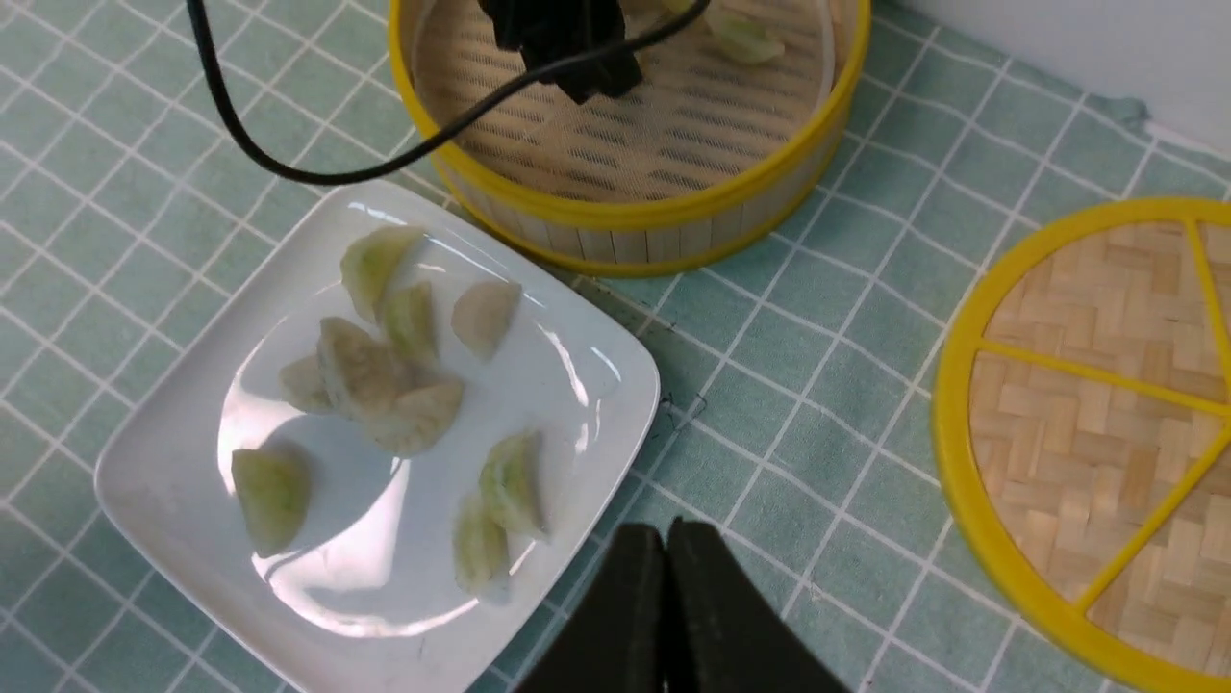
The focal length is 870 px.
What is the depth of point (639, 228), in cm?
44.3
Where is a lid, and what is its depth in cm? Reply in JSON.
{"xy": [1105, 404], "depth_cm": 42.6}
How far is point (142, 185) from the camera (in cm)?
55.0
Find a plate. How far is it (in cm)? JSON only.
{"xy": [596, 385], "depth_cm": 46.8}
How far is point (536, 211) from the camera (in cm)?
44.6
